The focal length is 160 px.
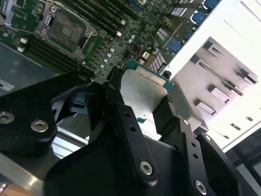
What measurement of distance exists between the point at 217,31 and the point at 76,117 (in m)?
0.327

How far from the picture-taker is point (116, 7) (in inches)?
11.48

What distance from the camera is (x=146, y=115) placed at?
0.158 m

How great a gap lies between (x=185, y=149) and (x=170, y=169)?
0.052 feet

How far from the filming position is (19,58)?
31.8 cm

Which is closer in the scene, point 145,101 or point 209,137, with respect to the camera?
point 209,137

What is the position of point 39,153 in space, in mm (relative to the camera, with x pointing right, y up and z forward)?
(-34, -22, 61)

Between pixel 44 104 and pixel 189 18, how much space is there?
0.201 meters

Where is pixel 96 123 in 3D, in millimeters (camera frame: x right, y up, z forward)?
(-22, -18, 105)

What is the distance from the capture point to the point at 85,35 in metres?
0.316

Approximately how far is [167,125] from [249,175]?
179.9 cm

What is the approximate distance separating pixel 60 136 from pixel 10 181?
0.205m

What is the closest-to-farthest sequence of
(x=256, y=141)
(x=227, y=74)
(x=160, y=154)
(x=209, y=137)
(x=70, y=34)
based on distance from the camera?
(x=160, y=154)
(x=209, y=137)
(x=70, y=34)
(x=227, y=74)
(x=256, y=141)

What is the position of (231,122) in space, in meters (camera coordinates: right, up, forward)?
(0.281, -0.072, 0.445)

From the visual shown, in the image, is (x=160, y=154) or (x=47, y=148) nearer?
(x=47, y=148)

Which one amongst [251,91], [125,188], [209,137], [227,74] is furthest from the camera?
[251,91]

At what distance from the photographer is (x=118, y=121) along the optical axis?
8.1 centimetres

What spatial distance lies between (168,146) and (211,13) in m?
0.146

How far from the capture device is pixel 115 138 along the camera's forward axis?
0.079 meters

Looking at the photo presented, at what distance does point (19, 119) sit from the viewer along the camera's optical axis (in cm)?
6.1

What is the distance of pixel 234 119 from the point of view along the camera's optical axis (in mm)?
437

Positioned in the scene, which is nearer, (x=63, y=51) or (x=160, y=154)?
(x=160, y=154)

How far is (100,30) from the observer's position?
31.3 cm
